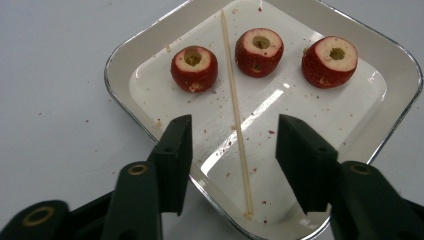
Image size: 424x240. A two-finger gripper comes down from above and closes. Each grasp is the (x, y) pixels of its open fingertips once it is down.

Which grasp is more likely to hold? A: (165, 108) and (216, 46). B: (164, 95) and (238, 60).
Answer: A

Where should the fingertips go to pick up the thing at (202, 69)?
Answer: [[172, 108], [215, 49]]

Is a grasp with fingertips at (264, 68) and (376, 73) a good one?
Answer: No

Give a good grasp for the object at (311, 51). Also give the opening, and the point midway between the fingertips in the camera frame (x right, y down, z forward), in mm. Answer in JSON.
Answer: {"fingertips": [[305, 46], [338, 99]], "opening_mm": 44, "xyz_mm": [71, -32, 141]}

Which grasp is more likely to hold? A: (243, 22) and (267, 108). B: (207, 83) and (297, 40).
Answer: A

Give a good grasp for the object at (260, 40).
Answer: [[245, 22], [266, 107]]

